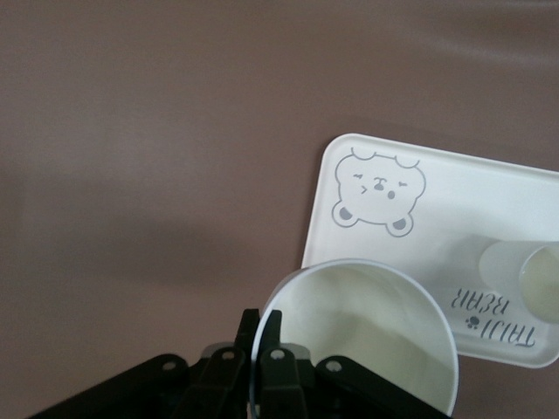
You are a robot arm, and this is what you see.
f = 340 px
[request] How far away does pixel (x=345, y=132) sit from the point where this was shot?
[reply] Roughly 38.3 centimetres.
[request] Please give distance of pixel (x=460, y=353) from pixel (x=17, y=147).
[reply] Roughly 56.5 centimetres.
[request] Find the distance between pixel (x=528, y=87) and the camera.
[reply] Roughly 37.7 centimetres.
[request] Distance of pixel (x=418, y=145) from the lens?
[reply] Roughly 38.2 centimetres.
